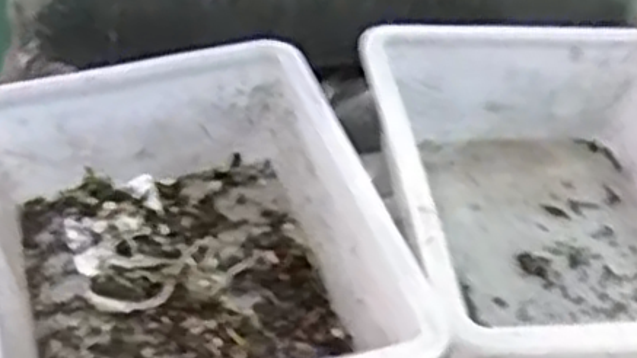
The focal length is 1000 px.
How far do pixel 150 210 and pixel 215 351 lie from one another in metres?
0.173

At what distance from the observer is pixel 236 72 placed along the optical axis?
0.848m

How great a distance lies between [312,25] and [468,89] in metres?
0.462

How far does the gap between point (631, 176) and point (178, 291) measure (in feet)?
1.423

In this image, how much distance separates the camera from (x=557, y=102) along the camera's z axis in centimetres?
95.9

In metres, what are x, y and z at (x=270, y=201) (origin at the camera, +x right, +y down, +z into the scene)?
(-0.042, 0.020, 0.863)

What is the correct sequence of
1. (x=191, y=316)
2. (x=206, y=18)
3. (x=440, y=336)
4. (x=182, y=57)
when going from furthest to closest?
1. (x=206, y=18)
2. (x=182, y=57)
3. (x=191, y=316)
4. (x=440, y=336)

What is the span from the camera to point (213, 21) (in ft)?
4.308

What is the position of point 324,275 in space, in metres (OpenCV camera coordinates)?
(0.005, 0.076, 0.781)

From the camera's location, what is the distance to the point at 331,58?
54.61 inches

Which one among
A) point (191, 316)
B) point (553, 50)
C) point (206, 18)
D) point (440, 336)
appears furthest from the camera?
point (206, 18)

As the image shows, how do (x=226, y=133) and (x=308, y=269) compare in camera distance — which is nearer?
(x=308, y=269)

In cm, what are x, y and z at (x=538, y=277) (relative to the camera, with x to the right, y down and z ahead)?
(17.9, 8.0, 81.1)

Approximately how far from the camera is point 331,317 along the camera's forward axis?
0.759 meters

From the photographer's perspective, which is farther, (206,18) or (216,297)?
(206,18)

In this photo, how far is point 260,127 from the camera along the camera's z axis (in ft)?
2.908

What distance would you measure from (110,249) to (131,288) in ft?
0.184

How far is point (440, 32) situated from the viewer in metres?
0.903

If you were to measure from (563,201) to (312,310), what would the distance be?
0.269m

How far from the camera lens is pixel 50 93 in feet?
2.688

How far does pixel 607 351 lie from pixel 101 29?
852 millimetres

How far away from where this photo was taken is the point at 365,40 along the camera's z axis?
2.841ft

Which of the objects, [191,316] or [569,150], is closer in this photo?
[191,316]
